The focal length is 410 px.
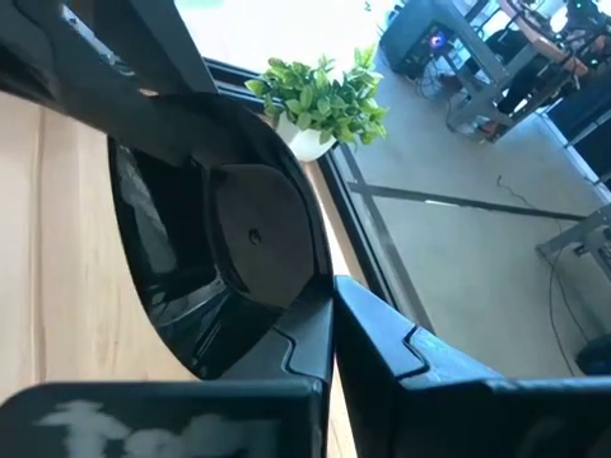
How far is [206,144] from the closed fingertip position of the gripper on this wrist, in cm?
5.5

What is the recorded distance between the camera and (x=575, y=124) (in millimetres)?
4296

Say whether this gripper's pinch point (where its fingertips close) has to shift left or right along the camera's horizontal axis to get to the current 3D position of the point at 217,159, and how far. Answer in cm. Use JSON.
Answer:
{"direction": "left", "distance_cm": 3.4}

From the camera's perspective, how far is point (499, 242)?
2625 millimetres

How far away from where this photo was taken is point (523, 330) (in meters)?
2.212

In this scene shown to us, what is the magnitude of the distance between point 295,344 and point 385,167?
2431 mm

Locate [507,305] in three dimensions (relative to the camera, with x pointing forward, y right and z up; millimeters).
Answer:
(2268, 1102, -420)

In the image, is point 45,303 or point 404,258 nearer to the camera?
point 45,303

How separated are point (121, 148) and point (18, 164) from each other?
32.0cm

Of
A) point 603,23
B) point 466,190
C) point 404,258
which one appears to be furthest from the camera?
point 603,23

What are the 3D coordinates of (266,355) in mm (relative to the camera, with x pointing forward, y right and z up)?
(65, -6, -20)

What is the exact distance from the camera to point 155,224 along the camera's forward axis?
12.9 cm

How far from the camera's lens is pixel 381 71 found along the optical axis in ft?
10.564

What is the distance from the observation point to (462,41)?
316.6 cm

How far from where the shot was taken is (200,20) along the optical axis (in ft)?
2.181

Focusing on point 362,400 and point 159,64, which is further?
point 159,64

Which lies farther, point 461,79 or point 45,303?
point 461,79

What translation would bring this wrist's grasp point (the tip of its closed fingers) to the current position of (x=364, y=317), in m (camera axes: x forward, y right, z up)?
(-0.030, 0.002, 0.001)

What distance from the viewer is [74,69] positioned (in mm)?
97

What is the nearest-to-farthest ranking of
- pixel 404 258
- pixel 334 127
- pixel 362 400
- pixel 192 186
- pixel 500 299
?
1. pixel 362 400
2. pixel 192 186
3. pixel 334 127
4. pixel 404 258
5. pixel 500 299

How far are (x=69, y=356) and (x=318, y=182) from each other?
0.375 meters

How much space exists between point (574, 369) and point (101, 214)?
2.612 metres

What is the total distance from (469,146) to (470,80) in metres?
0.531

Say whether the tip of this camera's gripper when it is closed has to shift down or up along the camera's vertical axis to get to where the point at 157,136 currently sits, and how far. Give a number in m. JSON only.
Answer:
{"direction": "up", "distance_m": 0.043}

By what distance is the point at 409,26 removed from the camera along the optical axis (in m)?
3.283

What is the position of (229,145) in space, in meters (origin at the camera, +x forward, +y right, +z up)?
(0.112, -0.021, 0.023)
